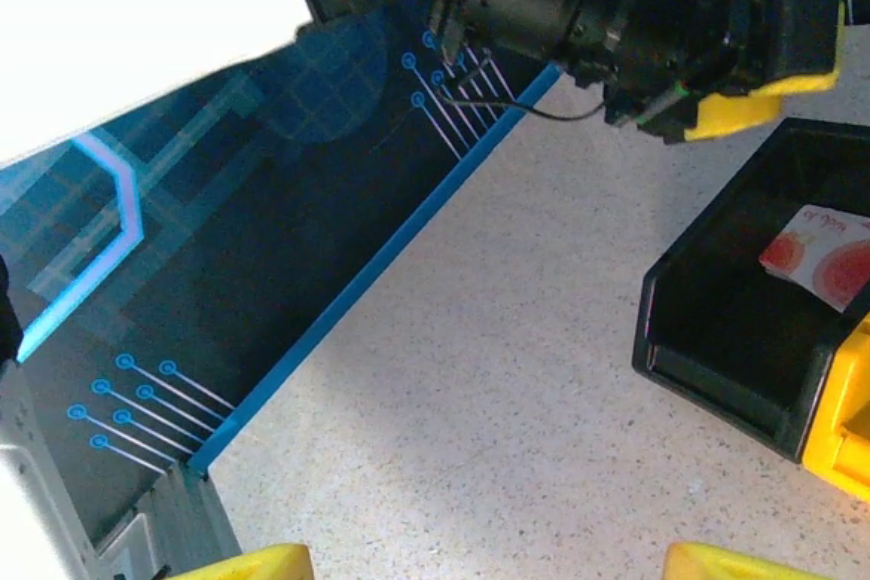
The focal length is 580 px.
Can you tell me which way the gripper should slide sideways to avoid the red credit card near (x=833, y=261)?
left
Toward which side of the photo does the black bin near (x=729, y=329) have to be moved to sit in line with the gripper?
left
